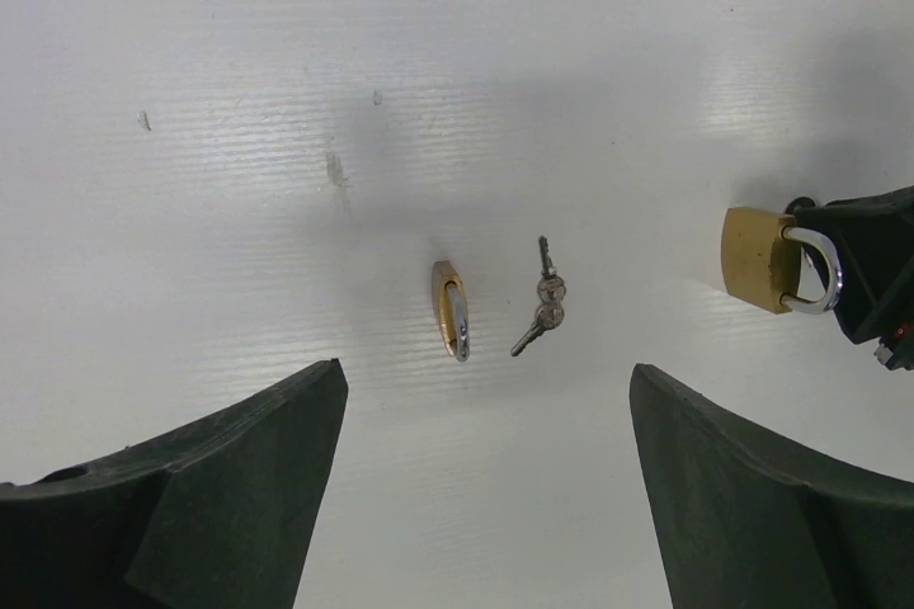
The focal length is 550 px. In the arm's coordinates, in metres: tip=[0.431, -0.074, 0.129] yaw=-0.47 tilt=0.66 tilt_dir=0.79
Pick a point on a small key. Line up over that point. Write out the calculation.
Small key: pixel (549, 311)
Going straight down, the gripper lands at: (451, 297)
Gap right in the image ≈ 0.053 m
Gap up in the image ≈ -0.018 m
Image right, in the arm's axes = (cos(yaw), sin(yaw)) = (cos(-0.47), sin(-0.47)) = (0.892, -0.453)
Image up, in the arm's axes = (-sin(yaw), cos(yaw)) = (0.453, 0.892)
Move = gap right × image right + gap up × image up = 0.053 × (0.892, -0.453) + (-0.018) × (0.453, 0.892) = (0.039, -0.040) m
Goal = tip + move = (0.431, -0.074) + (0.039, -0.040) = (0.470, -0.114) m
Length of the move = √(0.039² + (-0.040)²) = 0.056 m
Lined up already (within 0.02 m)? 0.056 ≥ 0.02, so no
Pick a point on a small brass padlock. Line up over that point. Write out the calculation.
Small brass padlock: pixel (766, 237)
Going straight down, the gripper lands at: (451, 297)
Gap right in the image ≈ 0.150 m
Gap up in the image ≈ 0.020 m
Image right, in the arm's axes = (cos(yaw), sin(yaw)) = (cos(-0.47), sin(-0.47)) = (0.892, -0.453)
Image up, in the arm's axes = (-sin(yaw), cos(yaw)) = (0.453, 0.892)
Move = gap right × image right + gap up × image up = 0.150 × (0.892, -0.453) + 0.020 × (0.453, 0.892) = (0.143, -0.050) m
Goal = tip + move = (0.431, -0.074) + (0.143, -0.050) = (0.574, -0.124) m
Length of the move = √(0.143² + (-0.050)²) = 0.151 m
Lined up already (within 0.02 m)? 0.151 ≥ 0.02, so no
